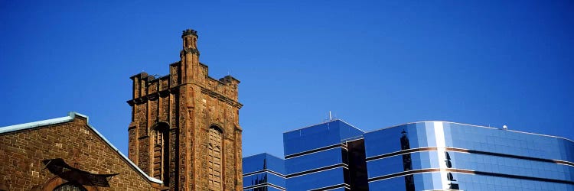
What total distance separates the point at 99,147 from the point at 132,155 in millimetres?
10739

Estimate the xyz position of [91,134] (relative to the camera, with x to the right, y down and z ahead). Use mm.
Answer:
(-8551, 1724, 34188)

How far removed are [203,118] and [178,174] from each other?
150 inches

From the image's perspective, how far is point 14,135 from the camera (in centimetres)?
3044

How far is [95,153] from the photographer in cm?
3422

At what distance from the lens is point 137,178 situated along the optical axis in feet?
119

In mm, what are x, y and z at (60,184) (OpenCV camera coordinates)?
(-9266, 3653, 32031)

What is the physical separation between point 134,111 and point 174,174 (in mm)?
5795

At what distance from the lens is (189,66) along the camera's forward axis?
1768 inches

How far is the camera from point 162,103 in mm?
45562

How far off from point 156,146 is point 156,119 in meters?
1.59

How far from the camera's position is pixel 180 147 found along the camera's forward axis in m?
43.1

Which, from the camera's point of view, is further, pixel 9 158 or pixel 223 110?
pixel 223 110

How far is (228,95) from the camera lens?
4738 centimetres

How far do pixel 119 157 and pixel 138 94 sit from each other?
39.2 ft

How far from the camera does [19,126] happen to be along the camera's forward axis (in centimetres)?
3061

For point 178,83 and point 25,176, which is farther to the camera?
point 178,83

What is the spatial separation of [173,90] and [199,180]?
598cm

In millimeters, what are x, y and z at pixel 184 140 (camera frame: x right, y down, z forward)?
(-5683, 2472, 43156)

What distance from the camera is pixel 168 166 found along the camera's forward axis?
43406mm

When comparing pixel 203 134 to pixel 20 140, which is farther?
pixel 203 134
